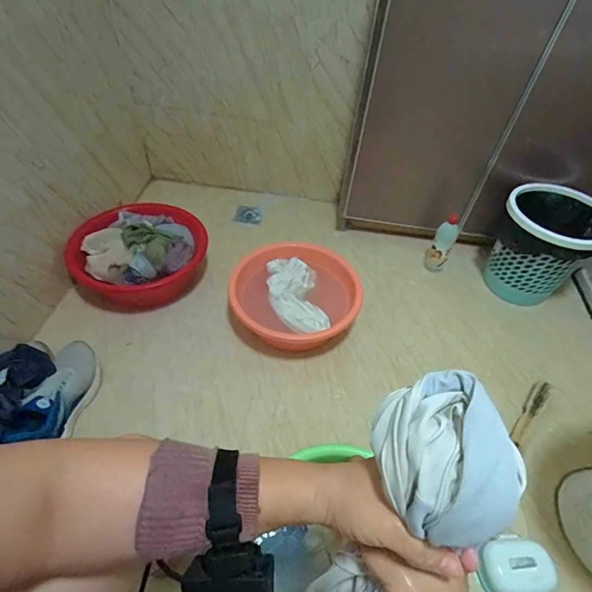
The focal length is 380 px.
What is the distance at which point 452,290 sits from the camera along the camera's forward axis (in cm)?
118.3

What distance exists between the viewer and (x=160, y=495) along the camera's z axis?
0.934ft

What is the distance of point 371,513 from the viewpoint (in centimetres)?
28.8

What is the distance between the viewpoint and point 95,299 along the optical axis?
3.441ft

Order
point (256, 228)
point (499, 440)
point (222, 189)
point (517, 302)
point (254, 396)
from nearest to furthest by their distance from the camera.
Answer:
point (499, 440) < point (254, 396) < point (517, 302) < point (256, 228) < point (222, 189)

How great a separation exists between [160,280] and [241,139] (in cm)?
63.6

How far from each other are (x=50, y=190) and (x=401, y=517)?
114.0cm

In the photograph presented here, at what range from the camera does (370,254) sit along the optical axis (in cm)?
124.2

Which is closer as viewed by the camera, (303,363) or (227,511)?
(227,511)

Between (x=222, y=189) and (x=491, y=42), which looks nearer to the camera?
(x=491, y=42)

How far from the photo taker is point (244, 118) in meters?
1.291

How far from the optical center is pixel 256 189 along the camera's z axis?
1484 mm

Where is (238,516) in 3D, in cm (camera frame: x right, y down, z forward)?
(-4.5, 17.3, 29.7)

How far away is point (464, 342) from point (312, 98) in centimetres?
86.9

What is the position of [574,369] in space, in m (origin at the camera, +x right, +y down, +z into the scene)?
(0.702, 0.186, 0.956)

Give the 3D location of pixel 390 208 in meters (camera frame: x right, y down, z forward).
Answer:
(0.314, -0.291, 1.262)

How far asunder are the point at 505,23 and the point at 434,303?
71.3 centimetres

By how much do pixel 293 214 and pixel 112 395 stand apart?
85.6cm

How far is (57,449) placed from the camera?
0.289 metres

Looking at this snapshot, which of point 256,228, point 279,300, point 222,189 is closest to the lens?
point 279,300

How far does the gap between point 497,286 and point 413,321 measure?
29.2 cm

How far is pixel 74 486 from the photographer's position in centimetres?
27.6

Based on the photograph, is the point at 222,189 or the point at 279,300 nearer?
the point at 279,300
